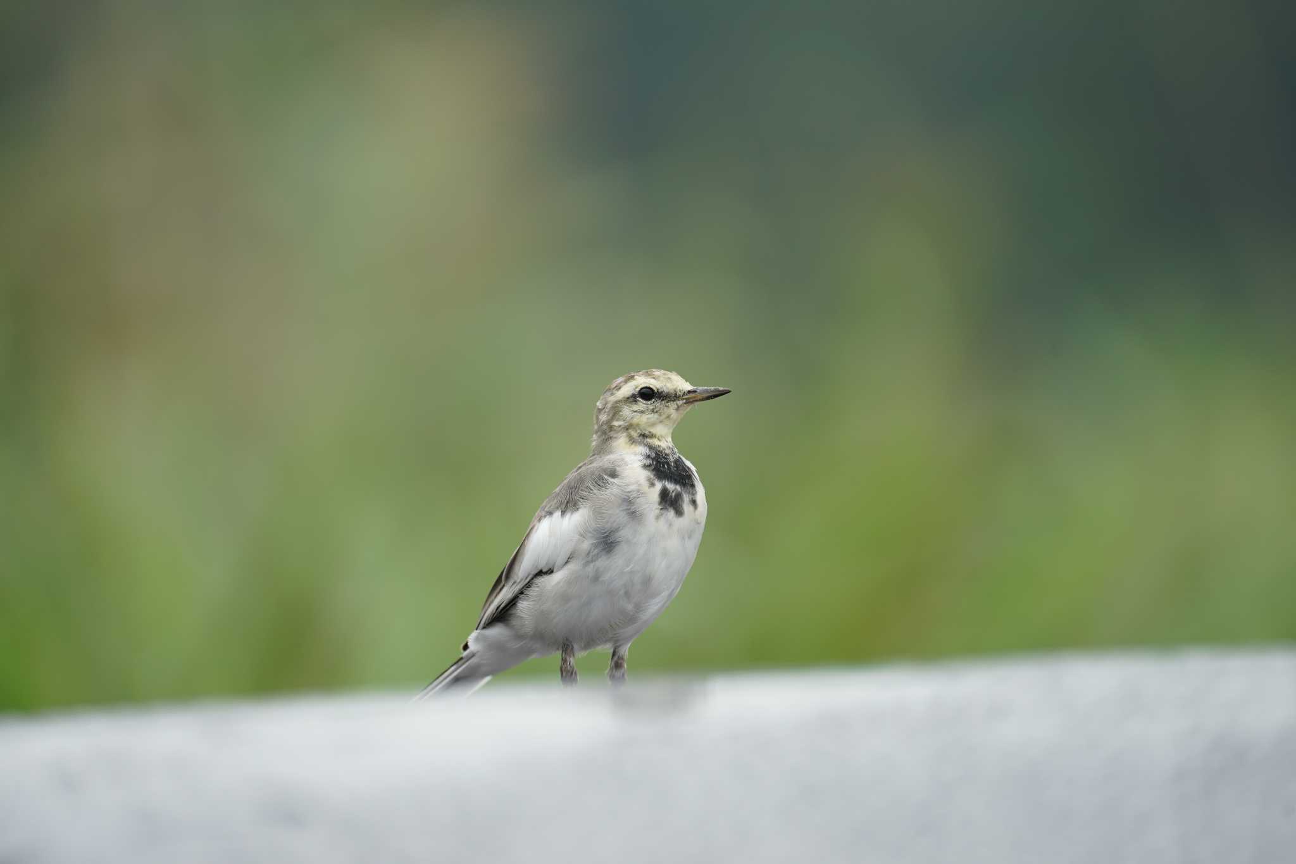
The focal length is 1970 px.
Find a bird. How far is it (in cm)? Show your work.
Position in the image: (597, 543)
Opposite edges: (472, 690), (700, 387)
Size in the image = sqrt((700 - 472)**2 + (690 - 387)**2) = 379 px
Real size ~ 10.8 cm
Distance from the camera = focal length * real size / size in the image = 1970 * 10.8 / 379 = 56.1 cm
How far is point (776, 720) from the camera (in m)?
0.460
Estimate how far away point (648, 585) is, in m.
0.550
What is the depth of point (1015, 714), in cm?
47.2
